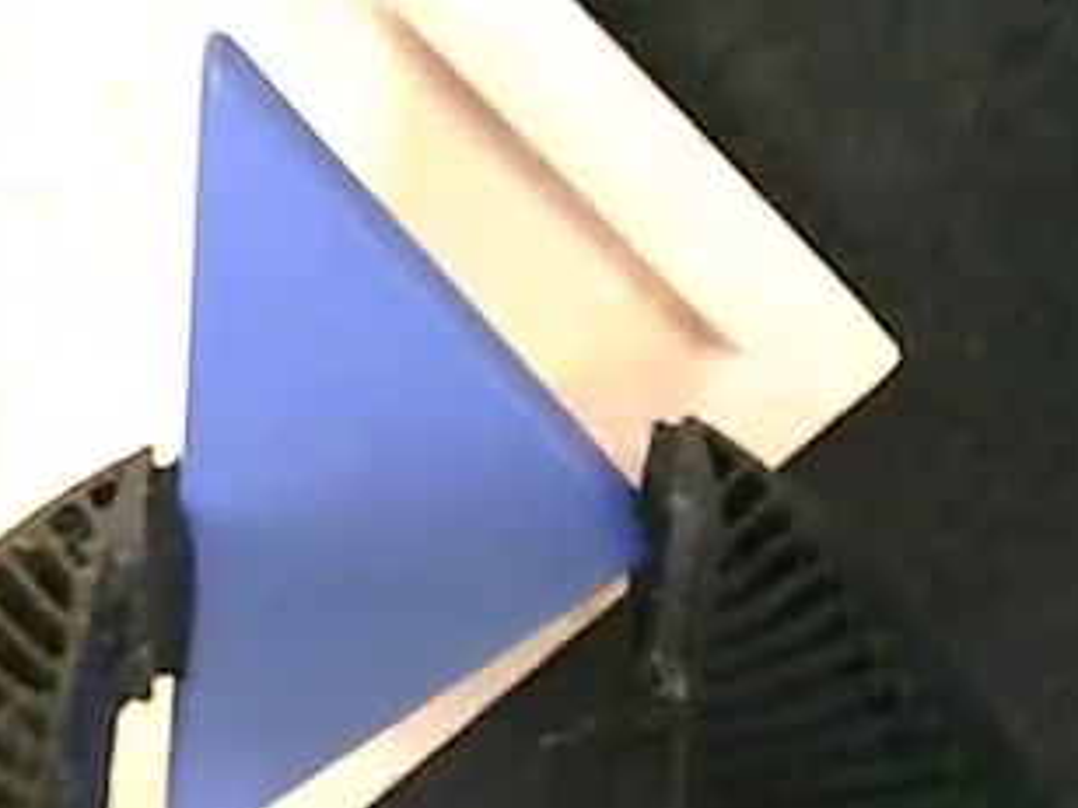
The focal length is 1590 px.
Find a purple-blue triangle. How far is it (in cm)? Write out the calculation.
Location: (397, 505)
Opposite edges: (187, 447), (607, 464)
Size in the image = √((607 − 187)² + (464 − 447)²) = 420 px
True size ≈ 3.3 cm
Distance from the camera = focal length × true size ÷ size in the image = 1590 × 3.3 ÷ 420 = 12.5 cm
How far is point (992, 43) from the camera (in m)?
0.135
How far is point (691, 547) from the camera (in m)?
0.114
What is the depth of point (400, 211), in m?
0.133
